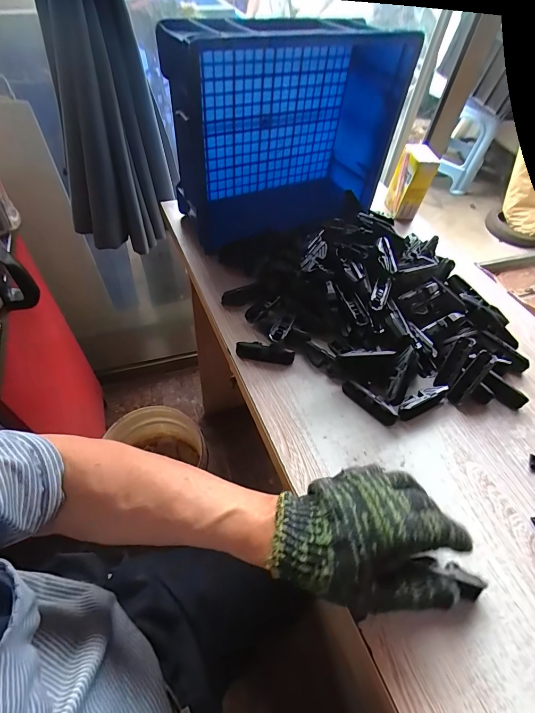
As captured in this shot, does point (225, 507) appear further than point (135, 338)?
No

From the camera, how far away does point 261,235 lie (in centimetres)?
58.0

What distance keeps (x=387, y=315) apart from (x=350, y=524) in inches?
10.71

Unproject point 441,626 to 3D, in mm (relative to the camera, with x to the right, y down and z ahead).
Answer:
(149, 231, 306)

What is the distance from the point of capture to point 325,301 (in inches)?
18.47

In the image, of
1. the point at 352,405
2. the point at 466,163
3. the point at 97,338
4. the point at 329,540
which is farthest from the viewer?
the point at 466,163

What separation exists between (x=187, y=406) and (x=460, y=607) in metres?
1.083

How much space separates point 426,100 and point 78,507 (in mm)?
1080

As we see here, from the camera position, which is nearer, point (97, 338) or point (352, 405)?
point (352, 405)

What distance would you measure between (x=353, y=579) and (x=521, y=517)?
0.218 metres

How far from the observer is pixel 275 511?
30.7 centimetres

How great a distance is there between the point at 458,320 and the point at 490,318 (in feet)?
0.162

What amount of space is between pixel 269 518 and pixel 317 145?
2.196ft

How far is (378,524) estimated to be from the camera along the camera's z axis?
27.5 cm

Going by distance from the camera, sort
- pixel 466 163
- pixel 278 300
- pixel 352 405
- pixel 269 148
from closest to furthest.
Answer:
1. pixel 352 405
2. pixel 278 300
3. pixel 269 148
4. pixel 466 163

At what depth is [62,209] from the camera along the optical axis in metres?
0.888

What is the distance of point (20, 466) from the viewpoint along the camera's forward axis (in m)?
0.271

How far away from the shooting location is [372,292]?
1.550ft

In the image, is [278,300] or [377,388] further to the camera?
[278,300]

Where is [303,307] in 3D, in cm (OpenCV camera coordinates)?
(4.8, -6.5, 47.8)

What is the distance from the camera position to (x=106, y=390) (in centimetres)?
136.2

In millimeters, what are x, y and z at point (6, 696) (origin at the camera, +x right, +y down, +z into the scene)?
(-149, 194, 204)

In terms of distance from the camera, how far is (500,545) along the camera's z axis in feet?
1.141
